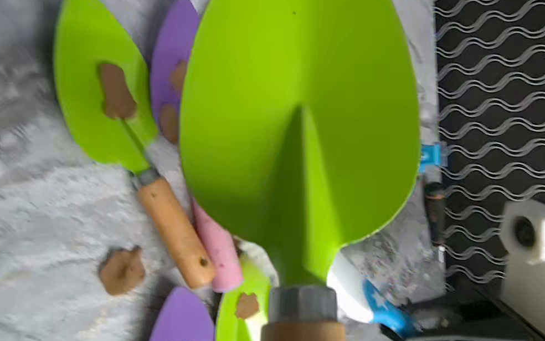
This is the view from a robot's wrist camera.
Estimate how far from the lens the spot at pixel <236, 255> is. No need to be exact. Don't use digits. Thirty centimetres.
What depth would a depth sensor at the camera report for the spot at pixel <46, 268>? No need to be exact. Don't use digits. Twenty-four centimetres.
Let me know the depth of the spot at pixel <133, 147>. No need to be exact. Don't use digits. Twenty-seven centimetres.
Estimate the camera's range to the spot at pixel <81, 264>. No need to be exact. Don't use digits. Twenty-five centimetres.
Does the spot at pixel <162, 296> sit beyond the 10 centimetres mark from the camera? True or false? True.
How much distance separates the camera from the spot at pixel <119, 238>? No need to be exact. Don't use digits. Twenty-seven centimetres.
